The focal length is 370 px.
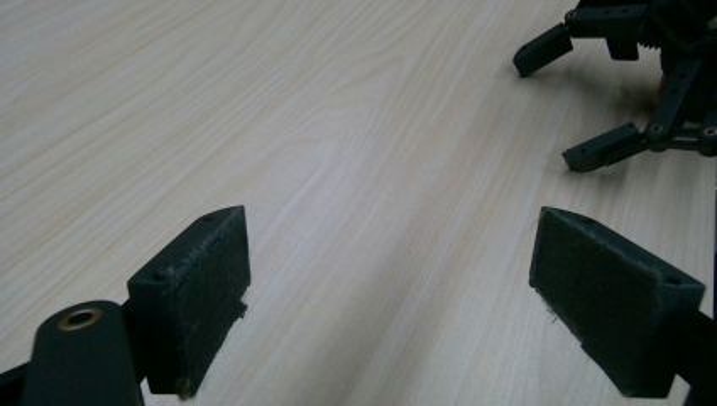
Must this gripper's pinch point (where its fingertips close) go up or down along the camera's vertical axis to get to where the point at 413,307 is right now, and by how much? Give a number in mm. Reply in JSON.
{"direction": "down", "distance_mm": 45}

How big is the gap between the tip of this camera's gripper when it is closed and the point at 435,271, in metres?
0.094

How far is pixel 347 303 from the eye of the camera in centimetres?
18.3

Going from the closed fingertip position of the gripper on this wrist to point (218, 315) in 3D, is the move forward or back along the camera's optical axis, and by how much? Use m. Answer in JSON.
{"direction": "back", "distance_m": 0.034}

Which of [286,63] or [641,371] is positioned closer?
[641,371]

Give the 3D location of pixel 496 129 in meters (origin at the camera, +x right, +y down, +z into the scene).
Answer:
(0.098, -0.053, 0.260)

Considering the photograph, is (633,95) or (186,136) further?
(633,95)

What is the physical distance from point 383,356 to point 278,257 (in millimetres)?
72

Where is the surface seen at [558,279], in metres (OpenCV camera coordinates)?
(0.047, 0.018, 0.085)

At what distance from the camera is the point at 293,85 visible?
26.5cm

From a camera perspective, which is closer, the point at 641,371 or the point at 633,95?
the point at 641,371

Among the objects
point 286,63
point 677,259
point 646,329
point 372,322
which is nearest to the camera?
point 646,329

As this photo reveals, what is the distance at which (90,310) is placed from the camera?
0.062 meters

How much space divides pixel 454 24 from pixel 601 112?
143mm

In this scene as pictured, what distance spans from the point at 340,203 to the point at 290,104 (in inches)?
3.49

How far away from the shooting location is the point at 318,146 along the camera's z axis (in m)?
0.237

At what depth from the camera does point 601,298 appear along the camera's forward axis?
0.243ft

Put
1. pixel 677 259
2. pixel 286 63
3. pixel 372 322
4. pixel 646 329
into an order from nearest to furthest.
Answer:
pixel 646 329, pixel 372 322, pixel 677 259, pixel 286 63

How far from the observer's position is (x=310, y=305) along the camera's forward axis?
181mm

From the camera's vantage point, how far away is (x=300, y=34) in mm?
299

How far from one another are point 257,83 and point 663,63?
26.0 cm

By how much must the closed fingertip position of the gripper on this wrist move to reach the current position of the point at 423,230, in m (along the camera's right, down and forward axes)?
(0.027, 0.008, 0.096)

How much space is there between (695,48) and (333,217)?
0.222 m

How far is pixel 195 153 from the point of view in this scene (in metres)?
0.225

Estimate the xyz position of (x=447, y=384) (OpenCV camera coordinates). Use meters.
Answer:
(0.041, 0.083, 0.167)

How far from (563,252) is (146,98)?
0.863ft

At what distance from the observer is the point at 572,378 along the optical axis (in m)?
0.173
